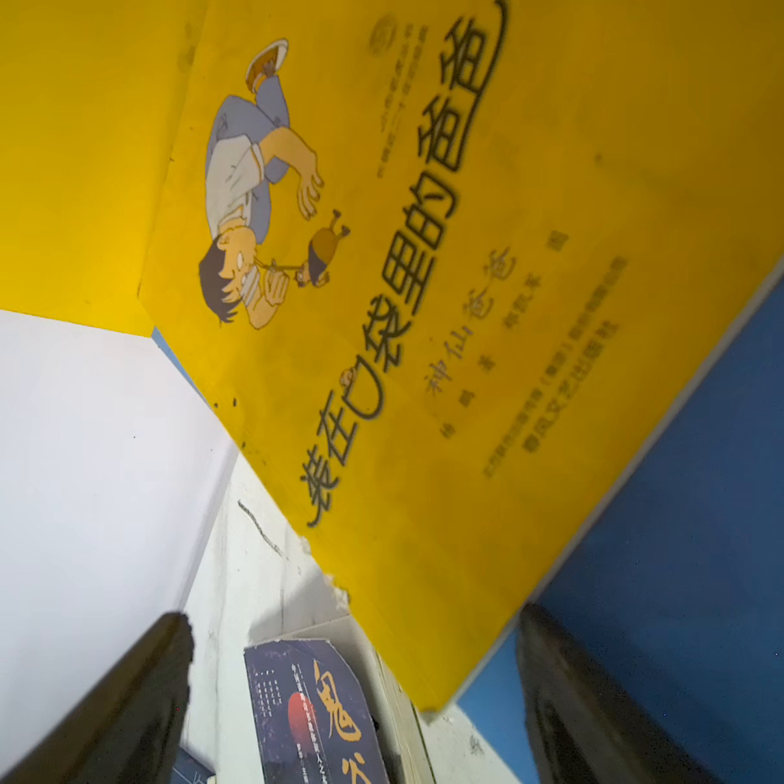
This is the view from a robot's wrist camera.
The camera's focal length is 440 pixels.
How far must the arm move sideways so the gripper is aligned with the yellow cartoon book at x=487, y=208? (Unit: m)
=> right by 0.032
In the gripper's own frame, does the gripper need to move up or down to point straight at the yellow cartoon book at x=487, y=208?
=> up
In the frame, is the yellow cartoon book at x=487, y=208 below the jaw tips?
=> no
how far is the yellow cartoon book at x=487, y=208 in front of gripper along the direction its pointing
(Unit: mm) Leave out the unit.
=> 39
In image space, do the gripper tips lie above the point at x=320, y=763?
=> yes
